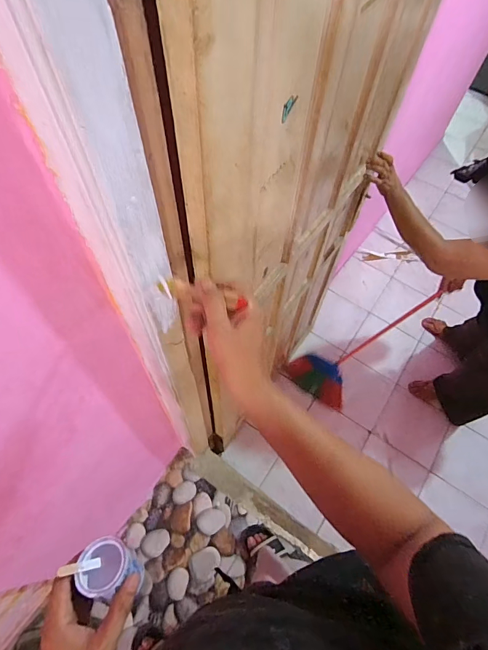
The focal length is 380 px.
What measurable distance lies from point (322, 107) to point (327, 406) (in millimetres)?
1529

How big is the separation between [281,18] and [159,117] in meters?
0.166

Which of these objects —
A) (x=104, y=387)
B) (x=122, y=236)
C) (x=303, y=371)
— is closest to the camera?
(x=122, y=236)

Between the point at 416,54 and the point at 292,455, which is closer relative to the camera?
the point at 292,455

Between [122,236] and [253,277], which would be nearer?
[122,236]

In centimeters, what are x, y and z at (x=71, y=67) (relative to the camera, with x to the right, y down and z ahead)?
(-11.6, -17.3, 26.3)

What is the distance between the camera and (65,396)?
59.8cm

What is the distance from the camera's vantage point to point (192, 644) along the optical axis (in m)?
0.363

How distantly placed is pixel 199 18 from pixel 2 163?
0.633 feet

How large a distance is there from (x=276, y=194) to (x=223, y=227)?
15.5 cm

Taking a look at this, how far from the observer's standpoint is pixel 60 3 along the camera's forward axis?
0.781 feet

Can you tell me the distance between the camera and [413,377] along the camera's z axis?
1929mm

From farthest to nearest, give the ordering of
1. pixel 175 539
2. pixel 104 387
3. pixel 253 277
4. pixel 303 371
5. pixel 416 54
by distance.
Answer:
pixel 303 371 → pixel 175 539 → pixel 416 54 → pixel 253 277 → pixel 104 387

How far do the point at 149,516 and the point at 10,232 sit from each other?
1224 millimetres

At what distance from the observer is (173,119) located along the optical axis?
1.246ft

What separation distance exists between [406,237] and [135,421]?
926 mm

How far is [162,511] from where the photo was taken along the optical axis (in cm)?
133.2

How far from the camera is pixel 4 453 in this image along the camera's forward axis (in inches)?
21.66

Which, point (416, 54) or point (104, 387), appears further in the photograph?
point (416, 54)

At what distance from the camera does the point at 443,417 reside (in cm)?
186.1

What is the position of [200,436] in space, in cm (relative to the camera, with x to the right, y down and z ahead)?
(-16.3, 41.8, 143.9)

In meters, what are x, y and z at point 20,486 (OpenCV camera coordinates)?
(-0.364, 0.264, 0.630)

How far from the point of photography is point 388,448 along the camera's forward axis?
1.765 meters
